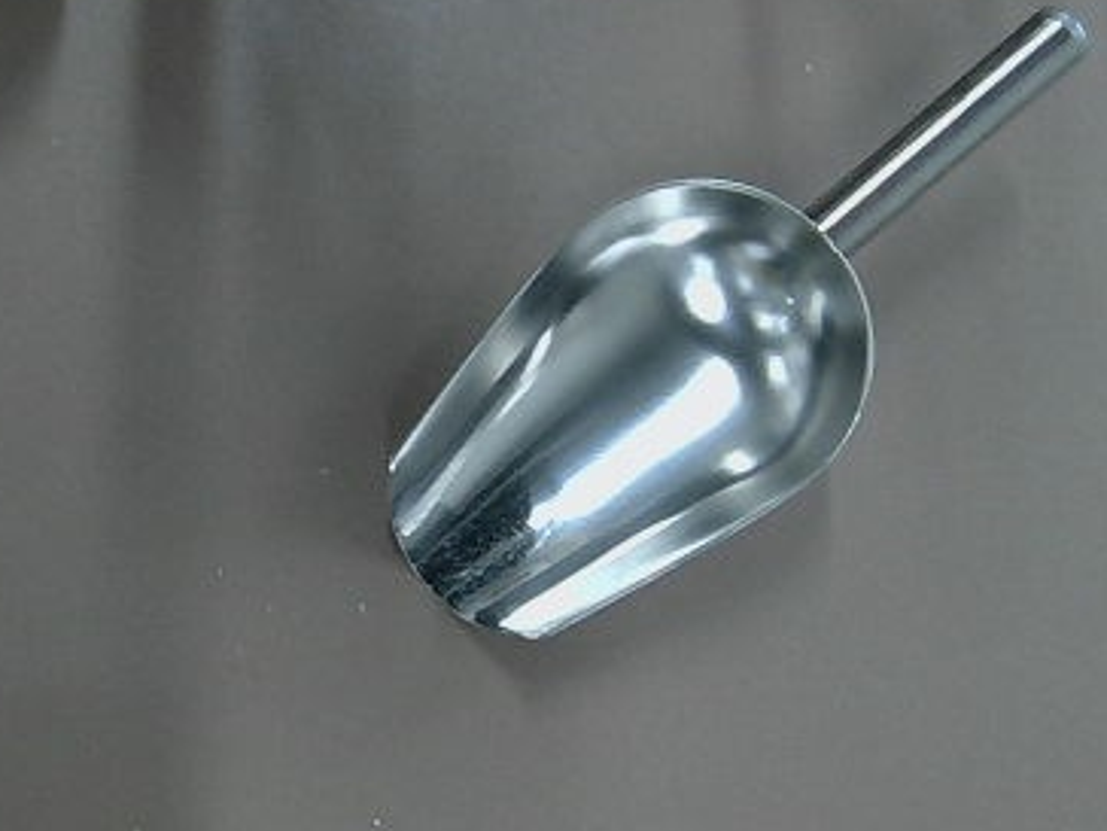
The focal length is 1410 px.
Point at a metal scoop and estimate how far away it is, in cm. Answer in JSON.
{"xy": [670, 382], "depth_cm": 41.1}
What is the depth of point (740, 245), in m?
0.408
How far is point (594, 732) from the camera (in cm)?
41.8
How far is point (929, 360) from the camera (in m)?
0.438
